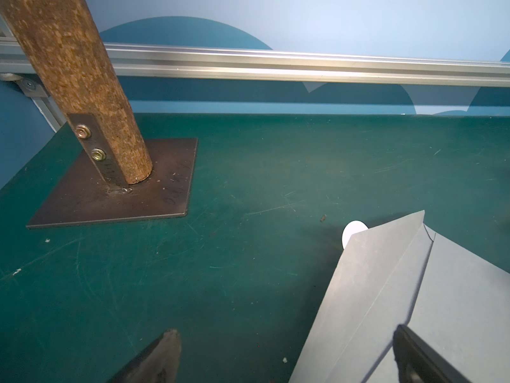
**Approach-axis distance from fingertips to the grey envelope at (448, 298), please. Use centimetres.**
6.7 centimetres.

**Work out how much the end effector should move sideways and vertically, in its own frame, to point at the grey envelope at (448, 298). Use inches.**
Right by 5.4 inches; down by 2.3 inches.

